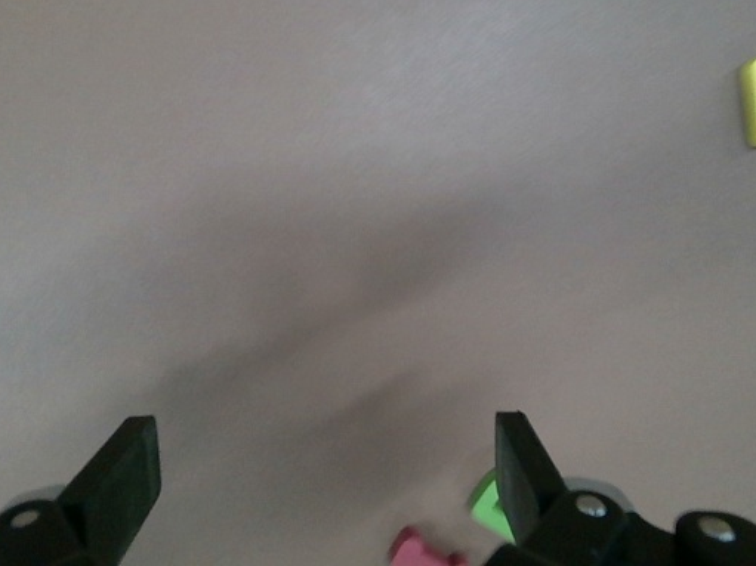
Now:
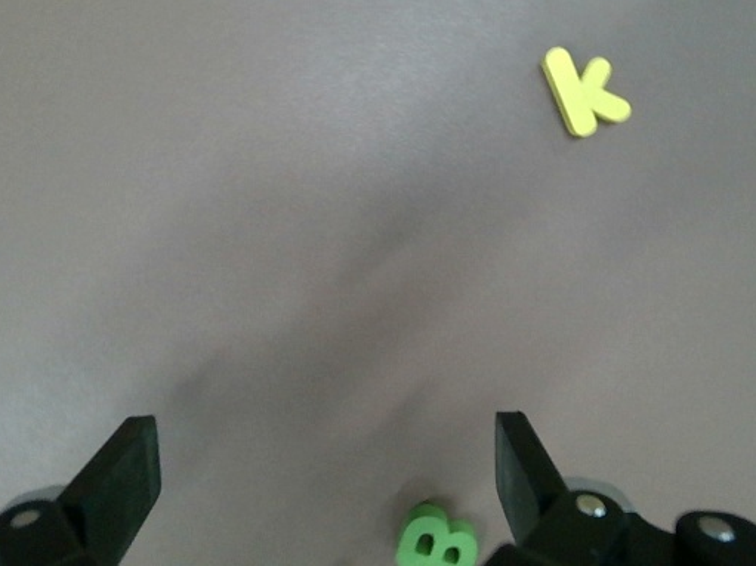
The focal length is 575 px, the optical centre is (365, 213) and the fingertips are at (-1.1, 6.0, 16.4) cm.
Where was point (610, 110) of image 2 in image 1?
out of view
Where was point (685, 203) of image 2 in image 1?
out of view
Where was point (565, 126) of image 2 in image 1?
[746, 136]
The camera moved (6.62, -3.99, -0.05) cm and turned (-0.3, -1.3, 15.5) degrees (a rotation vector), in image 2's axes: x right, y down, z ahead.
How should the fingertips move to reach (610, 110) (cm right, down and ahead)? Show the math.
Match in image 1: out of view, so can't triangulate
Depth by eye ~ 20.7 cm
Right of the camera = (x - centre x) * depth / focal length = (610 - 365) * 20.7 / 575 = 8.8 cm
Down from the camera = (y - centre y) * depth / focal length = (110 - 213) * 20.7 / 575 = -3.7 cm
Offset = (right, down, depth) - fingertips = (8.8, -3.7, 20.7) - (-1.1, 6.0, 16.4) = (9.9, -9.7, 4.3) cm
If I closed now, would that point be between the fingertips? no
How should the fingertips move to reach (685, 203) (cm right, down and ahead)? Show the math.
Match in image 1: out of view, so can't triangulate
Depth by eye ~ 21.7 cm
Right of the camera = (x - centre x) * depth / focal length = (685 - 365) * 21.7 / 575 = 12.1 cm
Down from the camera = (y - centre y) * depth / focal length = (203 - 213) * 21.7 / 575 = -0.4 cm
Offset = (right, down, depth) - fingertips = (12.1, -0.4, 21.7) - (-1.1, 6.0, 16.4) = (13.2, -6.4, 5.3) cm
If I closed now, would that point be between the fingertips? no
